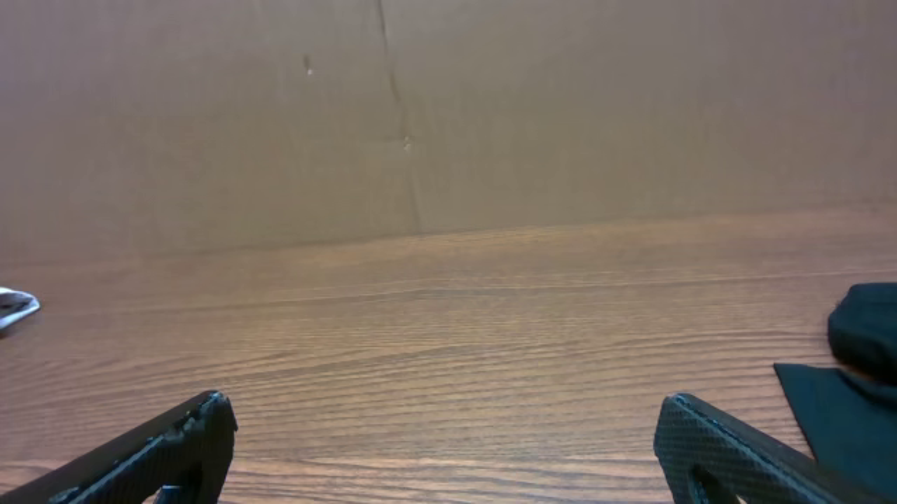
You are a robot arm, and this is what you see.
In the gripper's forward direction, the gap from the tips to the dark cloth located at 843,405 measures 159 mm.
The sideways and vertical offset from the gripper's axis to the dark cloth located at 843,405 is 263 mm right and 146 mm down.
